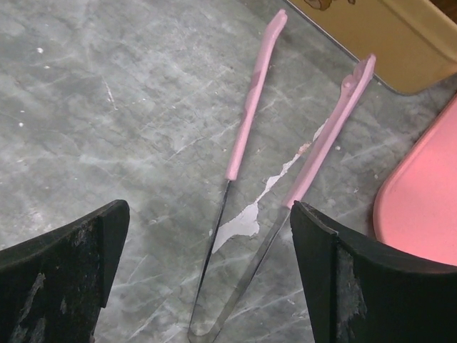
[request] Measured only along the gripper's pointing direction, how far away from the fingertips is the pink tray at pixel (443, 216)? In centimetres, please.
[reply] The pink tray: 1.7cm.
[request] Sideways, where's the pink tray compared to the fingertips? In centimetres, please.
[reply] Something like 14.0cm to the right.
